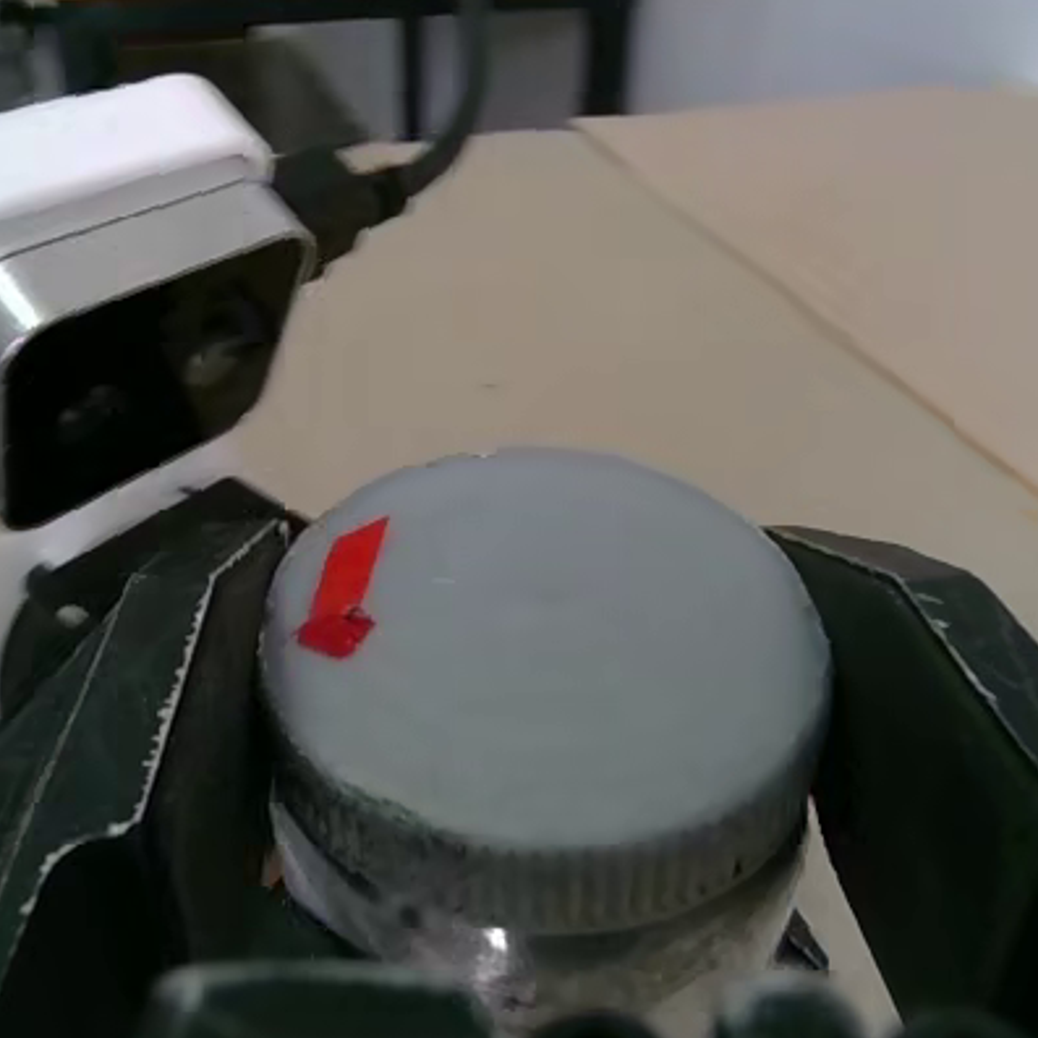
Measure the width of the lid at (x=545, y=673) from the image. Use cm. 4.3 cm
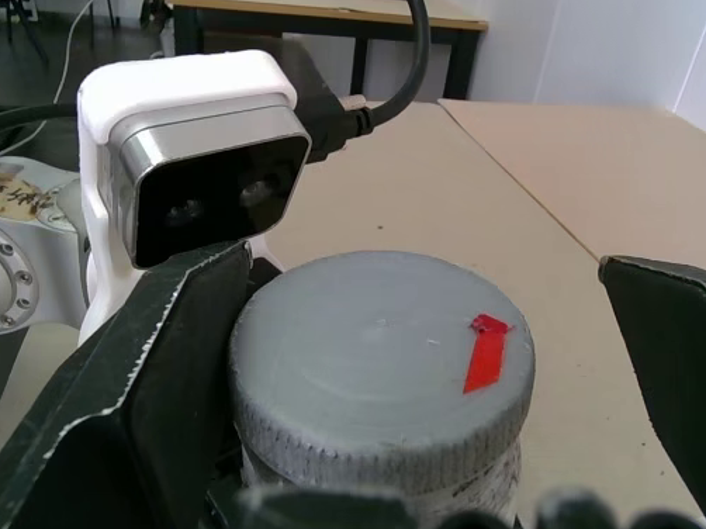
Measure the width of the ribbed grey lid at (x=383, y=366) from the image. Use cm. 4.3 cm
